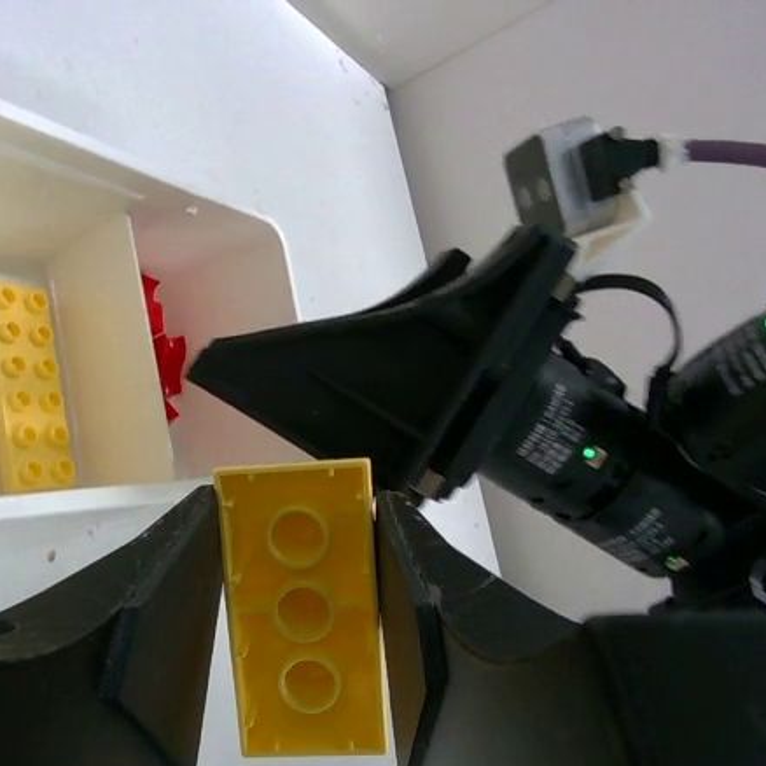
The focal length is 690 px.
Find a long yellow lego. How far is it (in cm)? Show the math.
Location: (296, 523)
Endpoints: (292, 465), (310, 755)
Size in pixels = sqrt((310 - 292)**2 + (755 - 465)**2) = 291 px
Actual size ~ 5.9 cm
Depth = focal length * actual size / size in pixels = 690 * 5.9 / 291 = 14.0 cm
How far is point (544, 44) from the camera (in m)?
0.780
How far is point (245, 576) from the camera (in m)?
0.137
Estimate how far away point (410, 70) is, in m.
0.848
